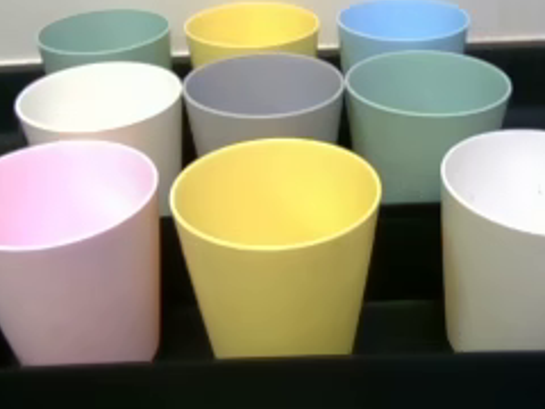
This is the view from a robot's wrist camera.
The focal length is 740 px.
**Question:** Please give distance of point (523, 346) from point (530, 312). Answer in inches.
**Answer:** 0.7in

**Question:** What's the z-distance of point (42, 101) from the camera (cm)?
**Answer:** 35.6cm

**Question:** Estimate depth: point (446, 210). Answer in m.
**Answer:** 0.268m

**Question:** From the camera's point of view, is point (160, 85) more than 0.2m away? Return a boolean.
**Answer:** true

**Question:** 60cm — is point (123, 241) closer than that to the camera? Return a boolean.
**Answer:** true

